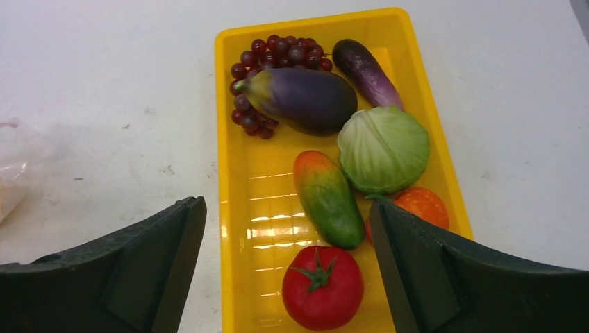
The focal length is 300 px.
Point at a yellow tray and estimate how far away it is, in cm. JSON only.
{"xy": [233, 201], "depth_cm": 32.5}
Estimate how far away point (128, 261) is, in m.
0.08
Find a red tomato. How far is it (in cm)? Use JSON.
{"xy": [324, 287], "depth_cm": 27.4}
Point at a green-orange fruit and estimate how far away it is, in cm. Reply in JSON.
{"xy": [326, 198], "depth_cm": 30.8}
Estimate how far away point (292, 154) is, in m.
0.39
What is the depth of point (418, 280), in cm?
9.3
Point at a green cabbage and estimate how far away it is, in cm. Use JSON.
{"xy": [383, 149], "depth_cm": 29.6}
